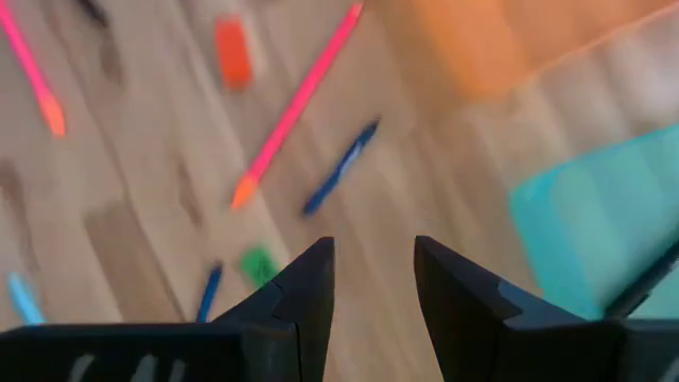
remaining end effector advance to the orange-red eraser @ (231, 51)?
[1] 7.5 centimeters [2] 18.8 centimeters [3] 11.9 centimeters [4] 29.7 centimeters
[2]
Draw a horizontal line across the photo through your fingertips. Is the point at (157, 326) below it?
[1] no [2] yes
[2]
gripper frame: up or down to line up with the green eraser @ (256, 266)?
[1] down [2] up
[1]
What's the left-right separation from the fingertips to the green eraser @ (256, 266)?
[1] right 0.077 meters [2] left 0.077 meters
[2]
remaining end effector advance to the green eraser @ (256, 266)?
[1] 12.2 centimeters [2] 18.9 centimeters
[1]
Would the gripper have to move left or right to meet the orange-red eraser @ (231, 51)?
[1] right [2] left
[2]
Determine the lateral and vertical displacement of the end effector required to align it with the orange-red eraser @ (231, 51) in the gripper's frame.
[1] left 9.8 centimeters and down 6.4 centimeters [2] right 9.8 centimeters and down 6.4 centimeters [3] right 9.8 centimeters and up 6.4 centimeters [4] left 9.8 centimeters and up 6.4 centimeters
[4]
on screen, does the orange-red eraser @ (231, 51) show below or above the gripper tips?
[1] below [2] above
[2]
